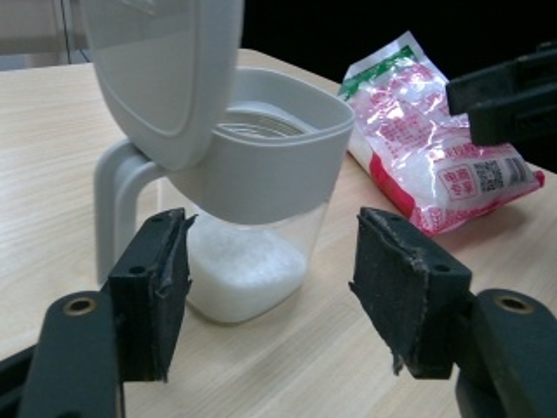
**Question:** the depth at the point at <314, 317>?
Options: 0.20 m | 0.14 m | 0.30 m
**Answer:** 0.20 m

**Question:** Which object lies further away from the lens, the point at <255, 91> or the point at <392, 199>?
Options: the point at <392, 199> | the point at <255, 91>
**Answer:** the point at <392, 199>

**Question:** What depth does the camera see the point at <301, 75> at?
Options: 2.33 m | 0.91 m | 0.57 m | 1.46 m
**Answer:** 0.57 m

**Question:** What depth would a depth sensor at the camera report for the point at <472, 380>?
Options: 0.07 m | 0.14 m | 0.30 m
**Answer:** 0.07 m

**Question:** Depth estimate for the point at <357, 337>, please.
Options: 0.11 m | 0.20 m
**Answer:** 0.20 m

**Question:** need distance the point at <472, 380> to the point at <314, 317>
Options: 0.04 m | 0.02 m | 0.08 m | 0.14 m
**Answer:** 0.14 m

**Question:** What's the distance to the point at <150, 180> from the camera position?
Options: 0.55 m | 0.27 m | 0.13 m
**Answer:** 0.13 m

